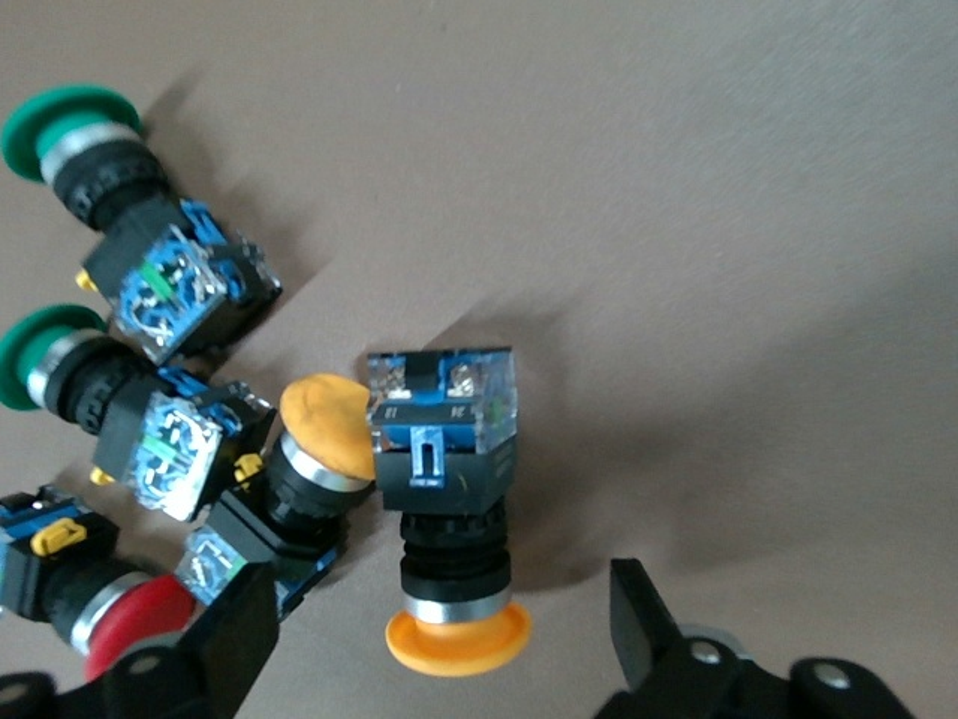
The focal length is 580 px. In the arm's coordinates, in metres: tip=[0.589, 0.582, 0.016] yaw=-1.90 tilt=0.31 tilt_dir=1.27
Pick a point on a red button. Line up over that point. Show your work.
Red button: at (90, 607)
Spot straight below the gripper: (444, 572)
Offset right in the picture ≈ -0.117 m
Offset up in the picture ≈ -0.021 m
Picture right, in the arm's axes = (cos(yaw), sin(yaw)) = (cos(-1.90), sin(-1.90)) = (-0.323, -0.946)
Picture up, in the arm's axes = (-sin(yaw), cos(yaw)) = (0.946, -0.323)
Move = offset right * picture right + offset up * picture up = -0.117 * (-0.323, -0.946) + (-0.021) * (0.946, -0.323) = (0.018, 0.117) m
New position = tip + move = (0.589, 0.582) + (0.018, 0.117) = (0.607, 0.699) m
Distance to move = sqrt(0.018^2 + 0.117^2) = 0.118 m
Already lined up (within 0.02 m)? 0.118 >= 0.02, so no
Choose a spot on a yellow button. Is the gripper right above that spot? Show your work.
Yellow button: at (445, 480)
Spot straight below the gripper: (444, 572)
Offset right in the picture ≈ 0.010 m
Offset up in the picture ≈ 0.035 m
Picture right, in the arm's axes = (cos(yaw), sin(yaw)) = (cos(-1.90), sin(-1.90)) = (-0.323, -0.946)
Picture up, in the arm's axes = (-sin(yaw), cos(yaw)) = (0.946, -0.323)
Move = offset right * picture right + offset up * picture up = 0.010 * (-0.323, -0.946) + 0.035 * (0.946, -0.323) = (0.030, -0.021) m
New position = tip + move = (0.589, 0.582) + (0.030, -0.021) = (0.619, 0.561) m
Distance to move = sqrt(0.030^2 + (-0.021)^2) = 0.037 m
Lined up (within 0.02 m)? 0.037 >= 0.02, so no
